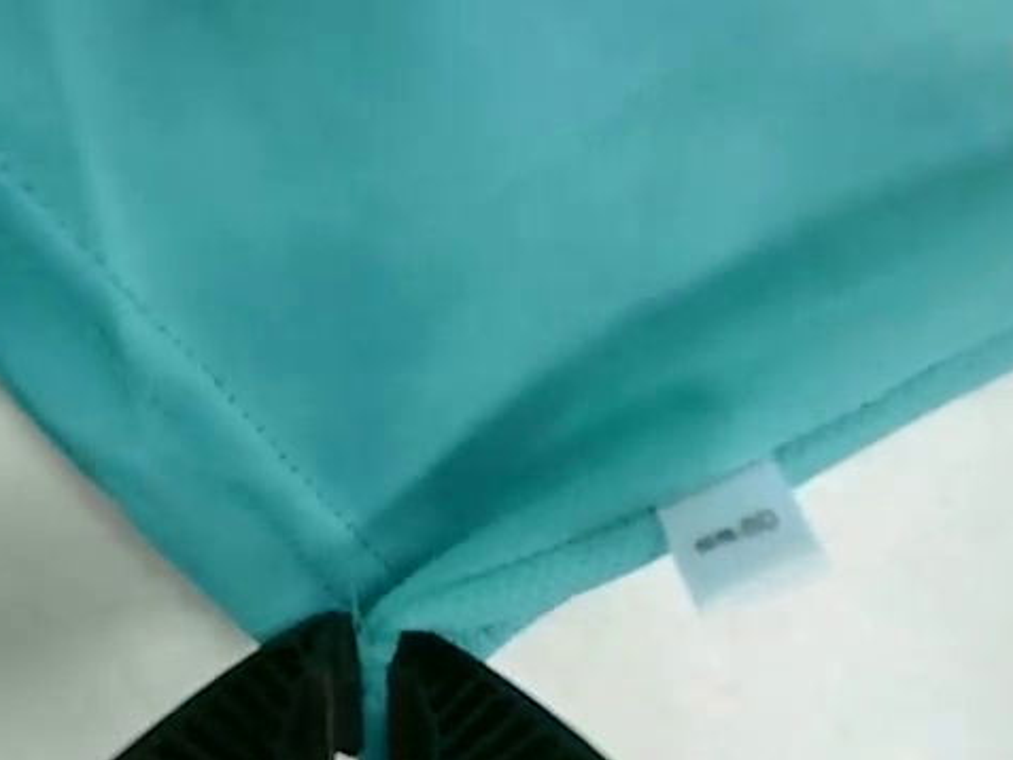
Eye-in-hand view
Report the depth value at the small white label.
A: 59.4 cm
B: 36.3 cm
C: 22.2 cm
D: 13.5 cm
D
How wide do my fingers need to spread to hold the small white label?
1.9 cm
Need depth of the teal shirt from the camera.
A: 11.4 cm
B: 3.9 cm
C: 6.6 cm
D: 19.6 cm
A
